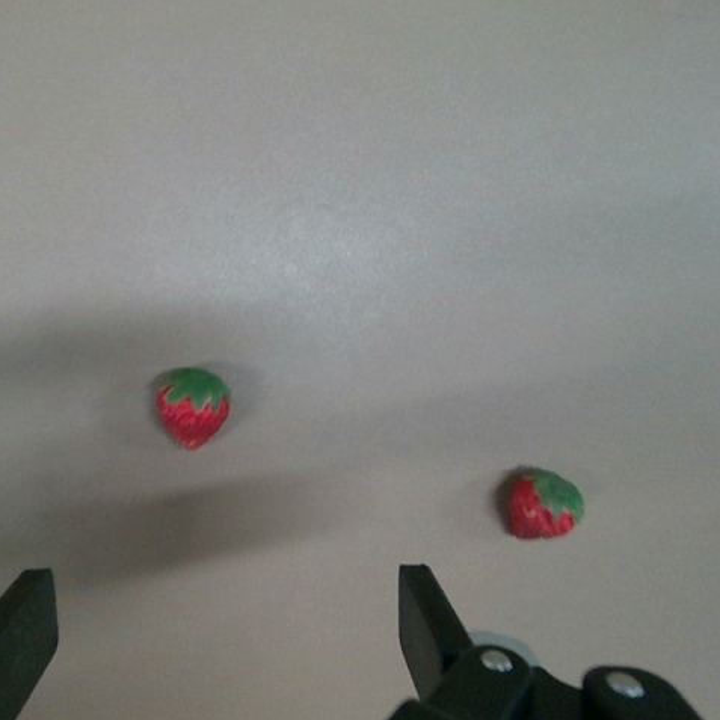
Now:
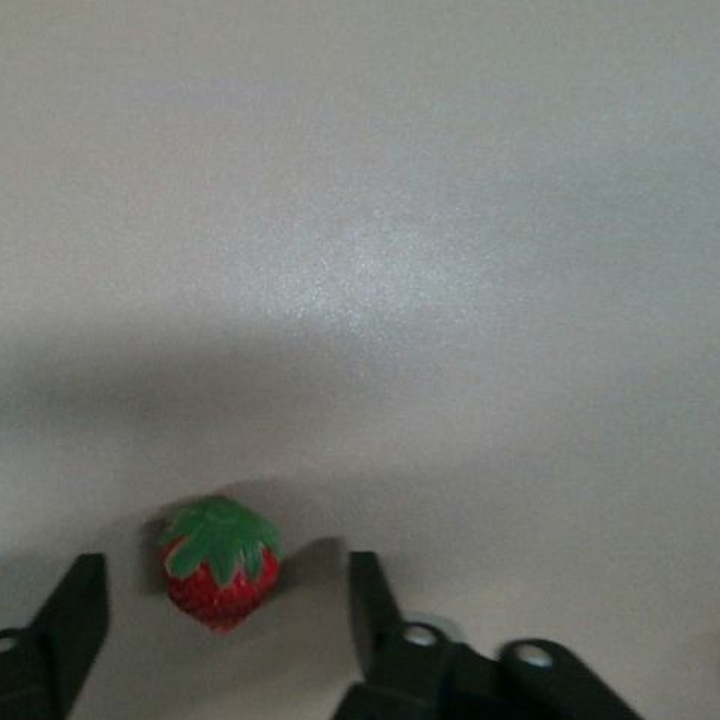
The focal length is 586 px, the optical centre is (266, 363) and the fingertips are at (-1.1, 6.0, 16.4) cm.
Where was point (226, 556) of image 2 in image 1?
[200, 395]
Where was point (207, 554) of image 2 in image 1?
[189, 393]
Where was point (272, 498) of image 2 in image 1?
[228, 373]
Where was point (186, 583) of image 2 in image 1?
[176, 407]
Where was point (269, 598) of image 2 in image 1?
[223, 430]
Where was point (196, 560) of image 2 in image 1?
[183, 395]
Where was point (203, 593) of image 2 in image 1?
[185, 414]
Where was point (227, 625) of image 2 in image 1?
[196, 443]
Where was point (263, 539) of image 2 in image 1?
[222, 390]
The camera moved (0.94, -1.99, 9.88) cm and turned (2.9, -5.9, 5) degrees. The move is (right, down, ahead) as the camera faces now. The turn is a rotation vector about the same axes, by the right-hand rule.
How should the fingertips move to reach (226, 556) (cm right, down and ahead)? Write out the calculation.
Match in image 1: (200, 395)
Lens distortion: small
With the camera's turn undone = (200, 395) rotated by (-2.9, 5.9, -5) degrees = (265, 428)
Shift in y = 428 - 556 = -128 px
Pixels from centre = 428 - 363 = 65 px
Depth = (focal length * move down - pixels from centre * move ahead) / shift = (586 * (-1.99) - 65 * 9.88) / (-128) = (-1166.14 - 642.2) / (-128) = -1808.34 / (-128) = 14.1 cm
Right of the camera = (x - centre x) * depth / focal length = (226 - 266) * 14.1 / 586 = -1.0 cm
Down from the camera = (y - centre y) * depth / focal length = (556 - 363) * 14.1 / 586 = 4.6 cm
Offset = (right, down, depth) - fingertips = (-1.0, 4.6, 14.1) - (-1.1, 6.0, 16.4) = (0.1, -1.4, -2.3) cm
Between the fingers? maybe
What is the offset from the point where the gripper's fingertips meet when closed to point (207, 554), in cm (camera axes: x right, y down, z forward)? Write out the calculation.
Match in image 1: (189, 393)
Lens distortion: small
With the camera's turn undone = (189, 393) rotated by (-2.9, 5.9, -5) degrees = (254, 426)
Shift in y = 426 - 554 = -128 px
Pixels from centre = 426 - 363 = 63 px
Depth = (focal length * move down - pixels from centre * move ahead) / shift = (586 * (-1.99) - 63 * 9.88) / (-128) = (-1166.14 - 622.44) / (-128) = -1788.58 / (-128) = 14.0 cm
Right of the camera = (x - centre x) * depth / focal length = (207 - 266) * 14.0 / 586 = -1.4 cm
Down from the camera = (y - centre y) * depth / focal length = (554 - 363) * 14.0 / 586 = 4.6 cm
Offset = (right, down, depth) - fingertips = (-1.4, 4.6, 14.0) - (-1.1, 6.0, 16.4) = (-0.3, -1.4, -2.4) cm
Between the fingers? maybe
